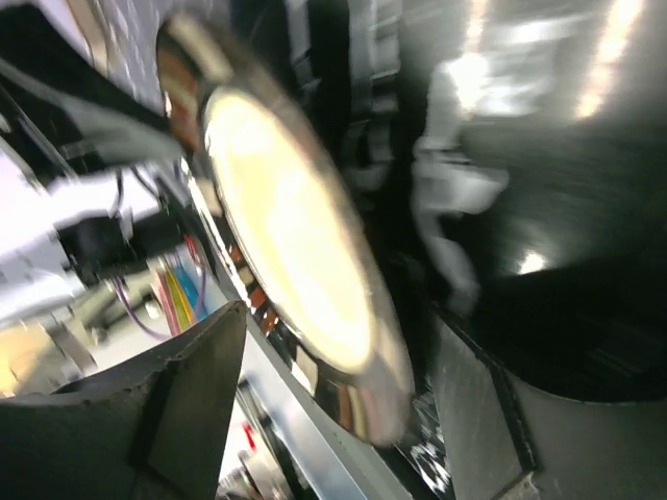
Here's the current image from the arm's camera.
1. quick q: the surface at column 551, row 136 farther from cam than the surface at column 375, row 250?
No
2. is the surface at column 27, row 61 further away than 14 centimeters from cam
Yes
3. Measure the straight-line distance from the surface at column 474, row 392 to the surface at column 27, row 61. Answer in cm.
28.4 centimeters
